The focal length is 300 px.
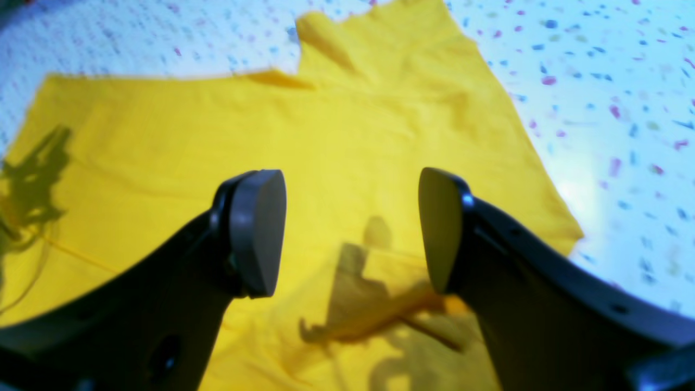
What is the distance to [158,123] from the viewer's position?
36.2cm

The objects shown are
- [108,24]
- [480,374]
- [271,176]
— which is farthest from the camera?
[108,24]

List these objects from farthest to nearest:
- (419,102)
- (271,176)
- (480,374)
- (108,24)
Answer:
(108,24)
(419,102)
(480,374)
(271,176)

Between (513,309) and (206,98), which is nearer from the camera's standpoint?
(513,309)

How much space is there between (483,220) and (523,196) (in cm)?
22.7

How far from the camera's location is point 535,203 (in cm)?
26.6

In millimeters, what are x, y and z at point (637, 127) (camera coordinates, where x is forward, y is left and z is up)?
(281, -277, 65)

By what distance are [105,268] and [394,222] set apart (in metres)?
0.286

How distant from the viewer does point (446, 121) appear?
311mm

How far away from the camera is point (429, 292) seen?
0.242m

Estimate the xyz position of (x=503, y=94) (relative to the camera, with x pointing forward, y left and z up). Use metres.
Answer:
(0.315, -0.165, 0.108)

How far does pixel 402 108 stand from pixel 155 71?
1.116 ft

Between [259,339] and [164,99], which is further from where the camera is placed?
[164,99]

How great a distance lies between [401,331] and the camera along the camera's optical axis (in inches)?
9.48

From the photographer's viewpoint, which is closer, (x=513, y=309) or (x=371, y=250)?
(x=513, y=309)

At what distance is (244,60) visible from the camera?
393 mm

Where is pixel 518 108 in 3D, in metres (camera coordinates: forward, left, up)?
(0.306, -0.176, 0.090)

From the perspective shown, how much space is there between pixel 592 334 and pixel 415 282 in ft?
0.670

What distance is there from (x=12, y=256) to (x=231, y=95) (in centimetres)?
28.8

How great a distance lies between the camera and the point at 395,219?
0.906 feet

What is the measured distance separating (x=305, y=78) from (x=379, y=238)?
0.215 m

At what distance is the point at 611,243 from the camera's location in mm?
244

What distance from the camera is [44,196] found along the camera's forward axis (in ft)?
1.081
